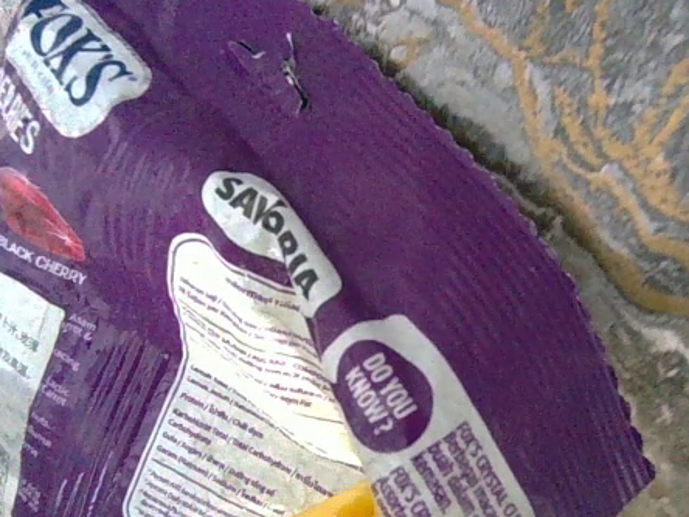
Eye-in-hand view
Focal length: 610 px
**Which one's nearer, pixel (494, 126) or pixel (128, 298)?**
pixel (494, 126)

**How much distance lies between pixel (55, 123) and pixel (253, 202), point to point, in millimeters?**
40 millimetres

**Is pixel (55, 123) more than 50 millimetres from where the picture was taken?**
yes

